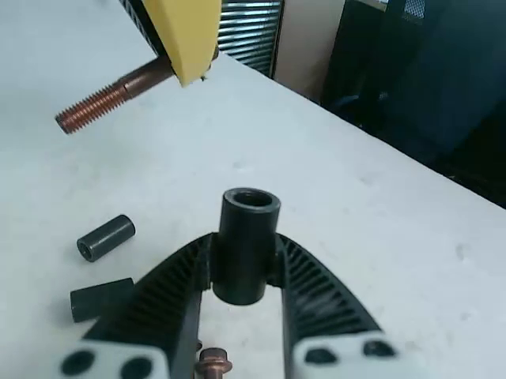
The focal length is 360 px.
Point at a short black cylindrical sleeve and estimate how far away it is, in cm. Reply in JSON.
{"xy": [251, 211], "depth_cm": 11.6}
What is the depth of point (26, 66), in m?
0.42
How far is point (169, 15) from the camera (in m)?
0.12
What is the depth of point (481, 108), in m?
0.54
